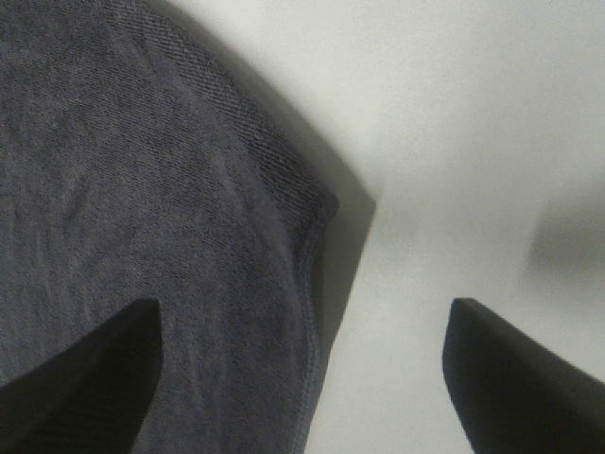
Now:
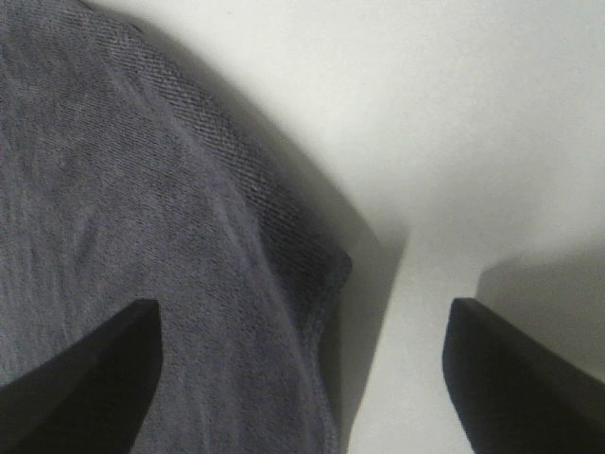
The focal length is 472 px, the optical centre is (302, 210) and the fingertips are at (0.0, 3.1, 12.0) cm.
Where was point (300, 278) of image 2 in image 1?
[297, 211]
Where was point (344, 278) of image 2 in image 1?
[333, 212]
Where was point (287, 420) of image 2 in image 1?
[274, 349]
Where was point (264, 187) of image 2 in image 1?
[265, 136]
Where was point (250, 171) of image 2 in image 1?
[253, 123]
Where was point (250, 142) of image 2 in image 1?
[252, 98]
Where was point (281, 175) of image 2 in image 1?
[279, 127]
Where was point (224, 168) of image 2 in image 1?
[228, 121]
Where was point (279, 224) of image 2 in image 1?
[279, 167]
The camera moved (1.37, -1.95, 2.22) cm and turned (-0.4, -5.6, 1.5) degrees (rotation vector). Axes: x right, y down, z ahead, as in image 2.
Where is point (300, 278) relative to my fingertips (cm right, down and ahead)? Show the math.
Same point in image 1: (297, 211)
Lens distortion: small
With the camera's turn undone = (297, 211) rotated by (0.4, 5.6, -1.5) degrees = (343, 207)
Parallax in y = 207 - 278 = -71 px
Pixels from centre = 207 - 210 = -3 px
Depth = (focal length * move down - pixels from centre * move ahead) / parallax = (472 * (-1.95) - (-3) * 2.22) / (-71) = (-920.4 - (-6.66)) / (-71) = -913.74 / (-71) = 12.9 cm
Right of the camera = (x - centre x) * depth / focal length = (300 - 302) * 12.9 / 472 = -0.1 cm
Down from the camera = (y - centre y) * depth / focal length = (278 - 210) * 12.9 / 472 = 1.9 cm
From the fingertips = (right, down, depth) - fingertips = (-0.1, 1.9, 12.9) - (0.0, 3.1, 12.0) = (-0.1, -1.2, 0.9) cm
Between the fingers? maybe
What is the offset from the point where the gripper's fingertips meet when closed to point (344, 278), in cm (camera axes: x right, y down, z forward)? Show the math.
Same point in image 1: (333, 212)
Lens distortion: small
With the camera's turn undone = (333, 212) rotated by (0.4, 5.6, -1.5) degrees = (380, 207)
Parallax in y = 207 - 278 = -71 px
Pixels from centre = 207 - 210 = -3 px
Depth = (focal length * move down - pixels from centre * move ahead) / parallax = (472 * (-1.95) - (-3) * 2.22) / (-71) = (-920.4 - (-6.66)) / (-71) = -913.74 / (-71) = 12.9 cm
Right of the camera = (x - centre x) * depth / focal length = (344 - 302) * 12.9 / 472 = 1.1 cm
Down from the camera = (y - centre y) * depth / focal length = (278 - 210) * 12.9 / 472 = 1.9 cm
From the fingertips = (right, down, depth) - fingertips = (1.1, 1.9, 12.9) - (0.0, 3.1, 12.0) = (1.1, -1.2, 0.9) cm
Between the fingers? maybe
